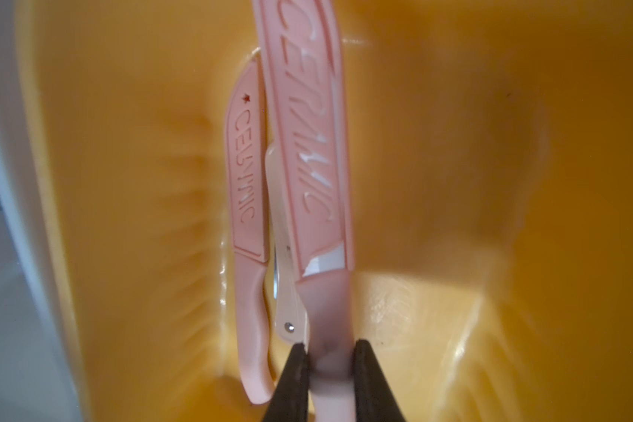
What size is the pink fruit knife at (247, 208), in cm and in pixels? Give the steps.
True span ≈ 17.8 cm
Edge pixels: (243, 72), (254, 403)
Span in pixels = √((254 - 243)² + (403 - 72)²) = 331 px
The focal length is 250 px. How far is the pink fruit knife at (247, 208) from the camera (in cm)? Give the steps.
Depth = focal length · true span / span in pixels = 250 · 17.8 / 331 = 13.4 cm
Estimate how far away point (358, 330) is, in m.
0.136
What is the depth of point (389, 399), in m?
0.068
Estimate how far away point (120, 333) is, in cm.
10.7
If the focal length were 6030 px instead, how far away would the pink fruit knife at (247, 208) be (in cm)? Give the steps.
Depth = focal length · true span / span in pixels = 6030 · 17.8 / 331 = 324.3 cm
